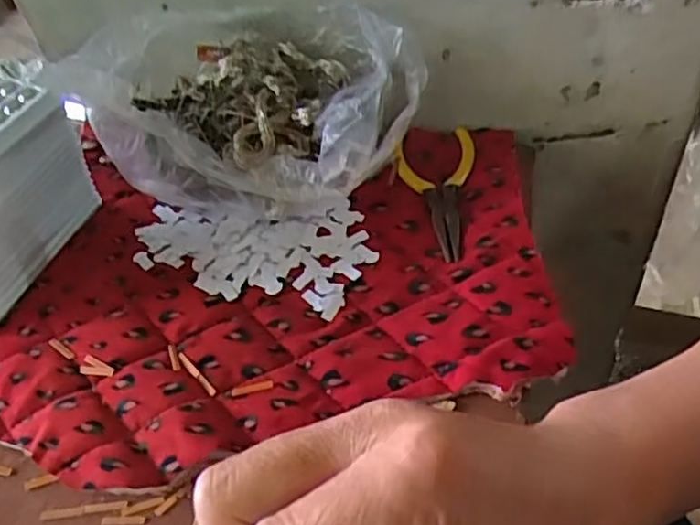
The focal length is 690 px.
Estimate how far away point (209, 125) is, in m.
0.386
